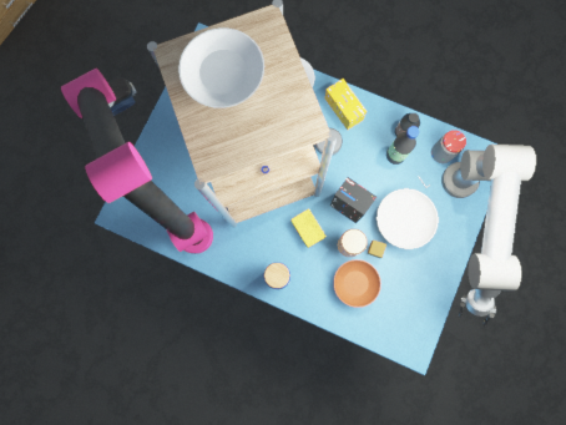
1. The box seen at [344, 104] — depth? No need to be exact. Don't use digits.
One hundred forty-eight centimetres.
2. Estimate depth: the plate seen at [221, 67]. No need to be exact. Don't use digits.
Ninety-eight centimetres.
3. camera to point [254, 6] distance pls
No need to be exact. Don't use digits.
Two hundred forty-five centimetres.
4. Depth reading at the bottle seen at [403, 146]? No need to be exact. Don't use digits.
One hundred thirty-seven centimetres.
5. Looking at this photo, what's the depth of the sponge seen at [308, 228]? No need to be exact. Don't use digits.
One hundred forty-seven centimetres.
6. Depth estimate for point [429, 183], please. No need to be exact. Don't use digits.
One hundred fifty-two centimetres.
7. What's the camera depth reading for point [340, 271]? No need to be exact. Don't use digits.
One hundred forty-six centimetres.
